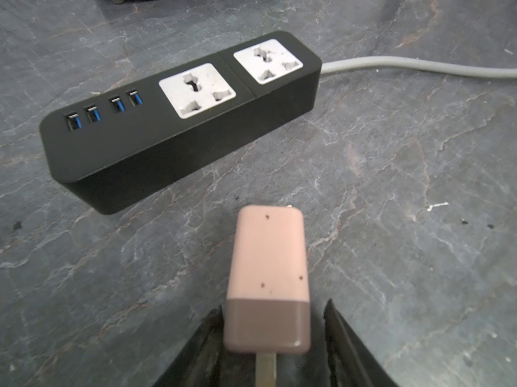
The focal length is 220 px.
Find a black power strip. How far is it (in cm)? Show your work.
Pixel: (135, 137)
Opposite edges: (51, 173), (319, 76)
Size in pixels = sqrt((319 - 51)^2 + (173 - 76)^2) = 285 px
Real size: about 15.1 cm
Depth = focal length * real size / size in pixels = 220 * 15.1 / 285 = 11.7 cm
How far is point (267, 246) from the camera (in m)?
0.077
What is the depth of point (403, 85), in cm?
18.2
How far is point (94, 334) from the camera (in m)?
0.096
